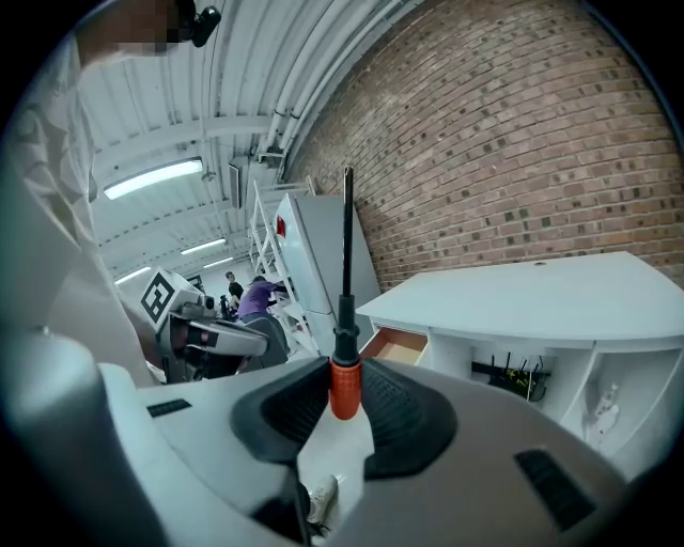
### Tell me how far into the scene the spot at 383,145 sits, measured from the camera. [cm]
95.6 cm.

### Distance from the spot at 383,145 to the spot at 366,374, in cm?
134.8 cm.

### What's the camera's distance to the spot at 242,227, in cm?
407.1 cm.

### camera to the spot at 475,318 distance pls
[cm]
38.4 cm.

